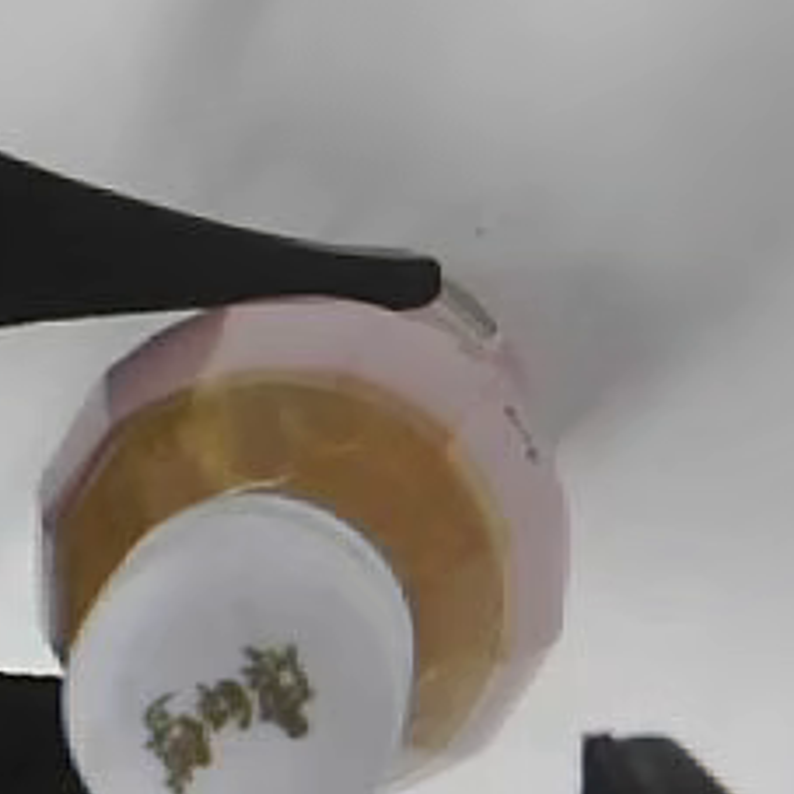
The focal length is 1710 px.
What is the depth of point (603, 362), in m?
0.346
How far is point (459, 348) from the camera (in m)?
0.227
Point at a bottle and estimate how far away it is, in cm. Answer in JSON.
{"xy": [299, 505], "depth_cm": 17.1}
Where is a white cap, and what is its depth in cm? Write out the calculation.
Pixel: (236, 687)
Edge pixels: (72, 655), (408, 703)
Size in the image = √((408 - 72)² + (703 - 655)²) = 339 px
Real size ≈ 3.2 cm
Depth = focal length × real size / size in the image = 1710 × 3.2 / 339 = 16.1 cm
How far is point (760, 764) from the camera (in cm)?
34.6
